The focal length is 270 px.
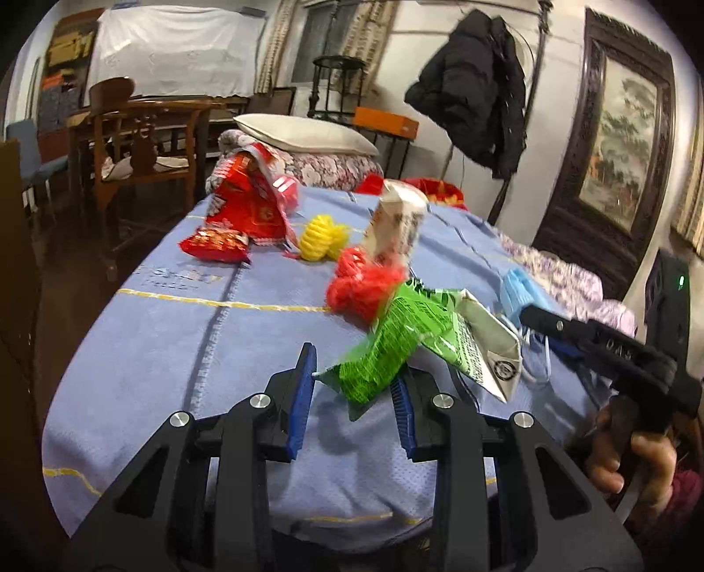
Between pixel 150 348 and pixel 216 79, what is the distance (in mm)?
3241

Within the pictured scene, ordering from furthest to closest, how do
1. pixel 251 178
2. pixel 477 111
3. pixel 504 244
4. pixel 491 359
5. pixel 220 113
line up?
pixel 220 113 > pixel 504 244 > pixel 477 111 > pixel 251 178 > pixel 491 359

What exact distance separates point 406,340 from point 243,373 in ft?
0.31

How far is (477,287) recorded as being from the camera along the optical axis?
273 mm

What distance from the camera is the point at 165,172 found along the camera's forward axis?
75.4 centimetres

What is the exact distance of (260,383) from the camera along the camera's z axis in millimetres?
134

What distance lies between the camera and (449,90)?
0.69 meters

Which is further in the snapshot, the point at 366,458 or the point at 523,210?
the point at 523,210

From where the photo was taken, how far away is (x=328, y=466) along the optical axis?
4.02 inches

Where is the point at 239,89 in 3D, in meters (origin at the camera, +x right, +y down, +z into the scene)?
(-1.286, -2.168, 2.300)

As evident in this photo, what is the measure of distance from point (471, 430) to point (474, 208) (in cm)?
157.7

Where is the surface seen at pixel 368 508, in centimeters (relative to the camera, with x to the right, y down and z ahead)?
(0.7, 10.1, 8.9)

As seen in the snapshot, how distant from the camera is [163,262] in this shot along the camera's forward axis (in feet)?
0.66

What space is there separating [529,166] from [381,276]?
154.3 cm

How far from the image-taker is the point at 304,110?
6.846ft

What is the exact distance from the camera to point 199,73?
1863mm

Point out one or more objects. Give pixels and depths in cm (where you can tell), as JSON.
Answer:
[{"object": "wooden chair", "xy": [137, 144]}, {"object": "black coat", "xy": [475, 93], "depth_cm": 67.9}, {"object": "yellow mesh ball", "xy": [323, 238]}, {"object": "red snack bag", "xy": [244, 214], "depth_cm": 24.6}, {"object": "pillow", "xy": [303, 136], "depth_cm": 99.8}, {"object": "tipped paper cup", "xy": [396, 223], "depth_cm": 20.4}]

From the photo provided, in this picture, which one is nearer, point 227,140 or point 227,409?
point 227,409
